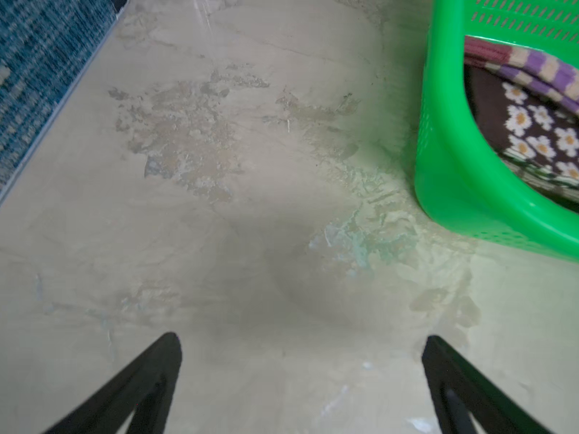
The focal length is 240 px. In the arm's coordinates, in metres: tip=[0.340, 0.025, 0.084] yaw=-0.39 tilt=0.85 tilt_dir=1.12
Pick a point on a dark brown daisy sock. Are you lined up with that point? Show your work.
Dark brown daisy sock: pixel (560, 150)
Going straight down, the gripper lands at: (302, 335)
Offset right in the image ≈ 0.171 m
Offset up in the image ≈ 0.107 m
Image right, in the arm's axes = (cos(yaw), sin(yaw)) = (cos(-0.39), sin(-0.39)) = (0.925, -0.380)
Image up, in the arm's axes = (-sin(yaw), cos(yaw)) = (0.380, 0.925)
Move = offset right * image right + offset up * image up = 0.171 * (0.925, -0.380) + 0.107 * (0.380, 0.925) = (0.199, 0.034) m
Target = tip + move = (0.340, 0.025) + (0.199, 0.034) = (0.539, 0.059) m
Distance to move = sqrt(0.199^2 + 0.034^2) = 0.202 m
Lined up (within 0.02 m)? 0.202 >= 0.02, so no
